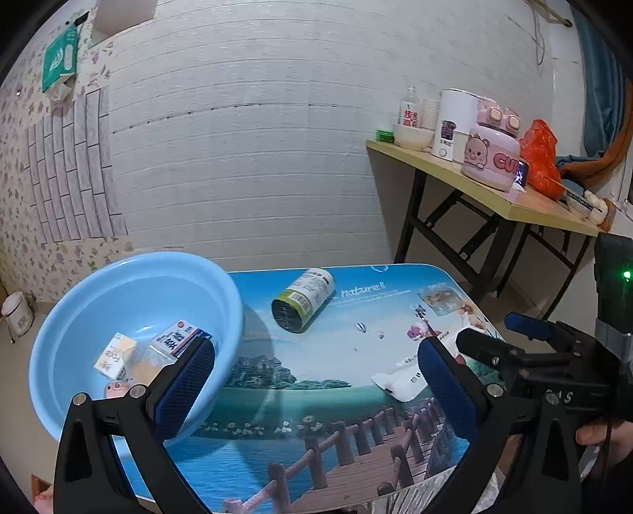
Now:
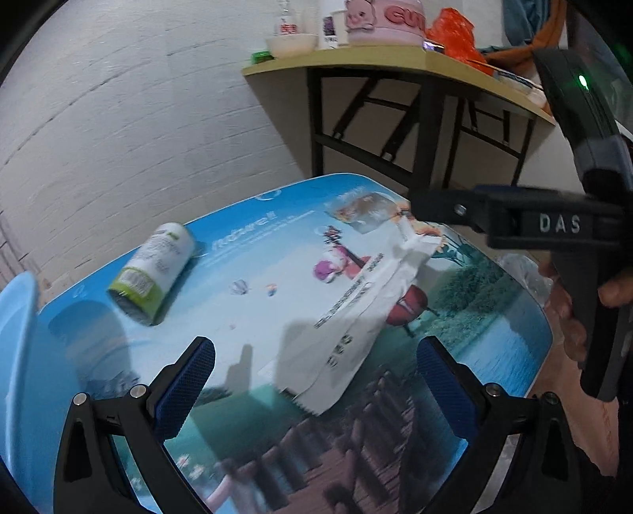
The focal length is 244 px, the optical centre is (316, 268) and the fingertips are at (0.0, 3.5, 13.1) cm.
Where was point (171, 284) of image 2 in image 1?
[315, 310]
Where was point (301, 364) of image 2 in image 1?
[396, 377]
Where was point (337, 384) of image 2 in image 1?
[414, 390]
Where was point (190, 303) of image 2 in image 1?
[326, 327]
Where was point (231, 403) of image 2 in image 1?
[349, 391]
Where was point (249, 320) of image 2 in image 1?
[367, 349]
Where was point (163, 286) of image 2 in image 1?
[314, 310]
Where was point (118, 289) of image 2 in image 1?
[289, 303]
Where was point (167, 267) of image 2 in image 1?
[319, 299]
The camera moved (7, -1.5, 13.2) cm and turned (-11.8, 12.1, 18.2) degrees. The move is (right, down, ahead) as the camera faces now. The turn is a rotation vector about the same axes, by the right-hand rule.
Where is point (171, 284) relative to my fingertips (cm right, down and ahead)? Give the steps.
Match in image 1: (315, 310)
Lens distortion: too large to triangulate
Estimated depth: about 19.1 cm
Right of the camera: about -13.0 cm
Down from the camera: about 1.4 cm
From the fingertips = (right, down, depth) - fingertips = (-13.0, 1.4, 19.1) - (0.0, 3.5, 13.1) = (-13.0, -2.1, 6.0) cm
Between the fingers? no
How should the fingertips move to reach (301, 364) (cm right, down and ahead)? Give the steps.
Match in image 1: (396, 377)
Lens distortion: too large to triangulate
Estimated depth: about 14.7 cm
Right of the camera: about -0.9 cm
Down from the camera: about 6.1 cm
From the fingertips = (right, down, depth) - fingertips = (-0.9, 6.1, 14.7) - (0.0, 3.5, 13.1) = (-0.9, 2.6, 1.6) cm
Between the fingers? no
